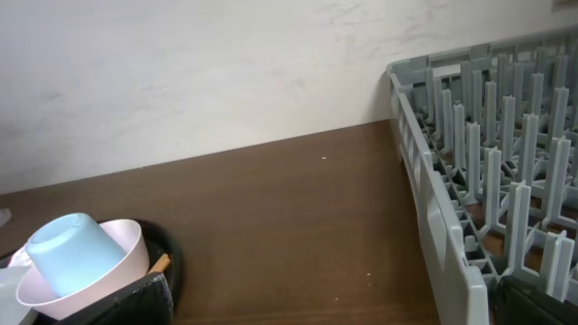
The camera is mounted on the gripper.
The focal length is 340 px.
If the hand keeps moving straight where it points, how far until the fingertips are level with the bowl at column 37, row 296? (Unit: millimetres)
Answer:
169
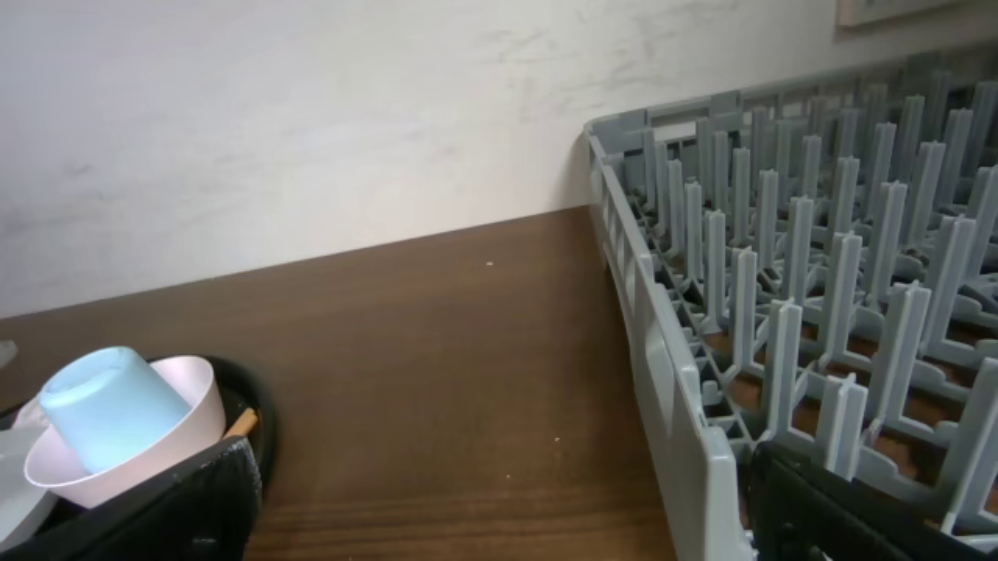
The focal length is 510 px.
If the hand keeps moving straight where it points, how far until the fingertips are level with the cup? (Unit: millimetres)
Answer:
187
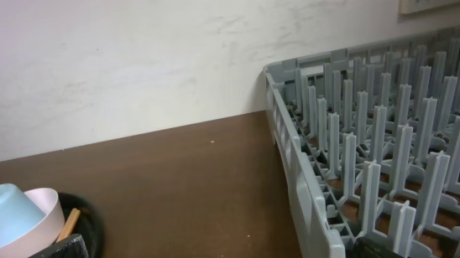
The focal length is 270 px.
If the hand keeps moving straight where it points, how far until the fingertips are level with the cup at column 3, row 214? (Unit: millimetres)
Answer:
185
